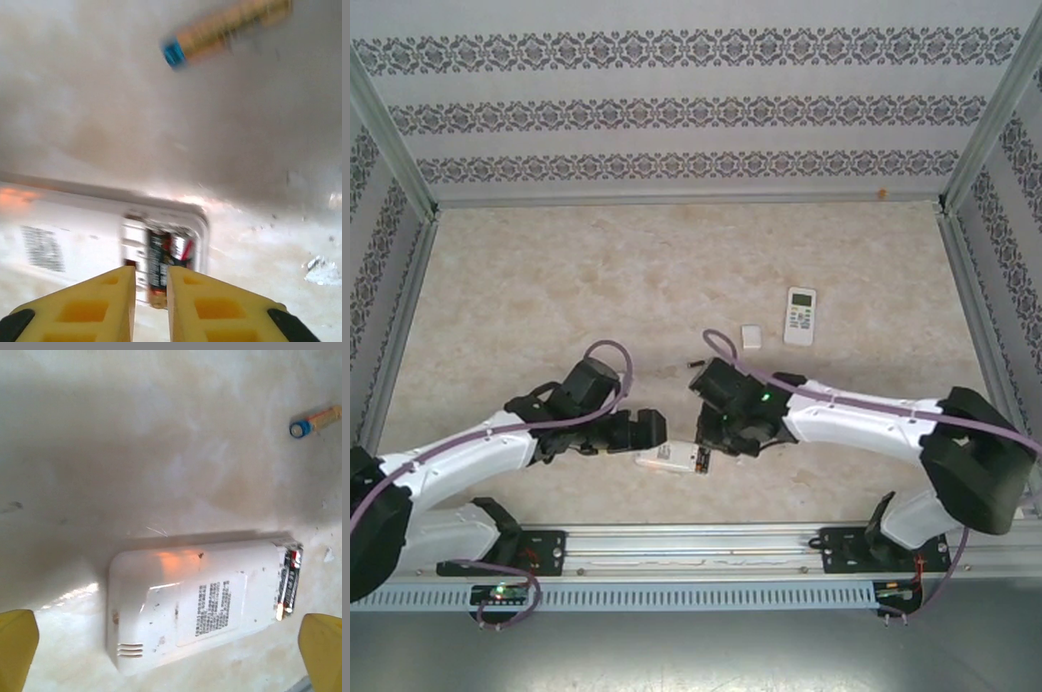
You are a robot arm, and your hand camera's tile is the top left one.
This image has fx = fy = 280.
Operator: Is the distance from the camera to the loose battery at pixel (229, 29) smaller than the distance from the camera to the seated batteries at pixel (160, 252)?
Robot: Yes.
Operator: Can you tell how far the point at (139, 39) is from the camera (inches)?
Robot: Approximately 4.3 in.
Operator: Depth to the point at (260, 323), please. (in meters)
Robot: Approximately 0.060 m.
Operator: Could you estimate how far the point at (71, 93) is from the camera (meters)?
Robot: Approximately 0.127 m.
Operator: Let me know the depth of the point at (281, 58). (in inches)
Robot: Approximately 3.9 in.
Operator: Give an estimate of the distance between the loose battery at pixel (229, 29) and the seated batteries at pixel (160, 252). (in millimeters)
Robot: Approximately 90 mm.
